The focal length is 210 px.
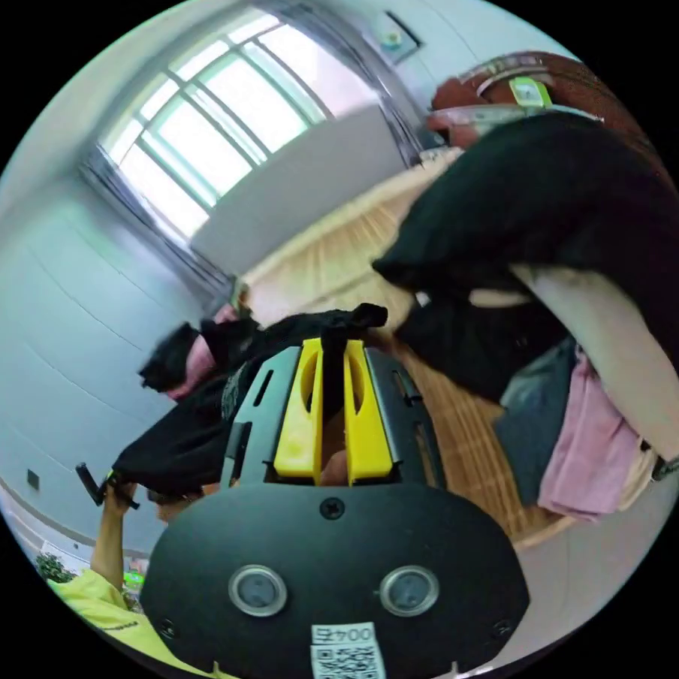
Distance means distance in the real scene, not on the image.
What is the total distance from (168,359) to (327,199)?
1.96 m

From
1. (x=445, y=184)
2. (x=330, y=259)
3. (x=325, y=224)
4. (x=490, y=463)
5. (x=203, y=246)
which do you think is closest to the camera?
(x=490, y=463)

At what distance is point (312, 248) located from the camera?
1.26 m

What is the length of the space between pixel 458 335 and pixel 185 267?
2.89m

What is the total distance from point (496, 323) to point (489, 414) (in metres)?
0.20

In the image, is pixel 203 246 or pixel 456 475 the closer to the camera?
pixel 456 475

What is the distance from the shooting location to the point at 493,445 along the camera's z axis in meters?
0.29

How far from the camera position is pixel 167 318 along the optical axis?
6.073 feet

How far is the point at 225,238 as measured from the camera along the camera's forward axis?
6.816 ft

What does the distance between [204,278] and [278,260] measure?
4.760ft

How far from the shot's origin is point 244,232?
2056 millimetres

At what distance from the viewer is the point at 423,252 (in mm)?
504

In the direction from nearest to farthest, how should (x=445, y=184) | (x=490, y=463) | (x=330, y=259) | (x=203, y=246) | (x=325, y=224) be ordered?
(x=490, y=463) < (x=445, y=184) < (x=330, y=259) < (x=325, y=224) < (x=203, y=246)

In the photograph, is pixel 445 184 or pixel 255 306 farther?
pixel 255 306

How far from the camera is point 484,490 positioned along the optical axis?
0.25 metres

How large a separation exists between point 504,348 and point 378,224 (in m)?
0.90

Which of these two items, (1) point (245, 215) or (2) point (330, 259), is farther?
(1) point (245, 215)

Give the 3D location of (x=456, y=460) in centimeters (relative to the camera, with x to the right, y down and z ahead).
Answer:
(21.3, 21.6, 30.9)

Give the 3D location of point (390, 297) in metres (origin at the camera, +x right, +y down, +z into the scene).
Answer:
(0.161, -0.132, 0.648)

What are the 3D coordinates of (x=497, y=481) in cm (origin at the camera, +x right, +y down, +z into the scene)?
(27.2, 23.6, 24.7)

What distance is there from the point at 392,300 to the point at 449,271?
0.687 feet

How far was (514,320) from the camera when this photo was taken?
14.37 inches

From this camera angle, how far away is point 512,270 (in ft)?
1.11
